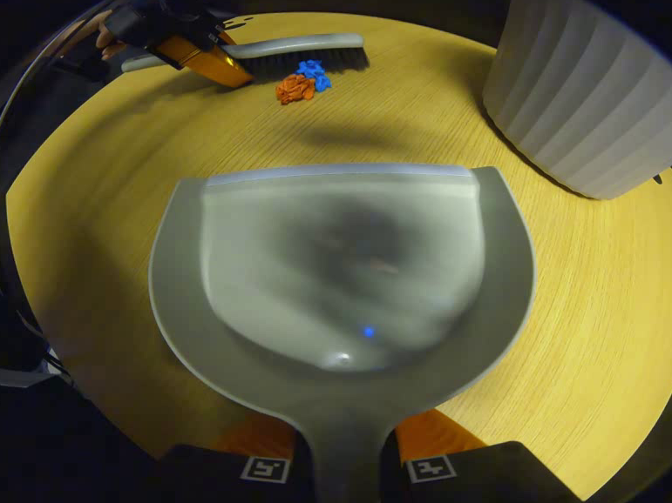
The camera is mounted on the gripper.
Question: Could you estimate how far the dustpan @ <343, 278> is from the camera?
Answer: About 148 mm.

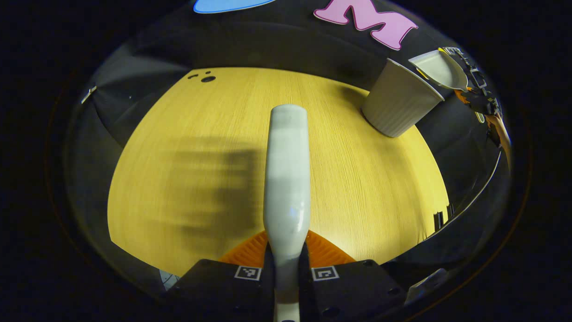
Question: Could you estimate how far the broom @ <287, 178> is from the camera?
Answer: About 105 mm.

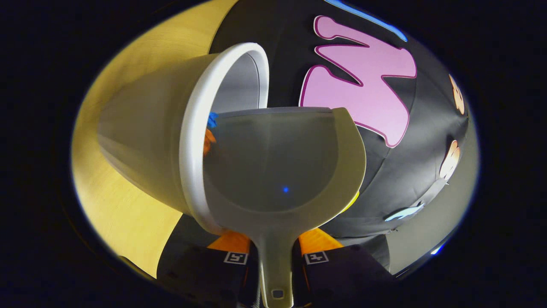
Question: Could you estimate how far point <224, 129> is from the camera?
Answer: About 151 mm.

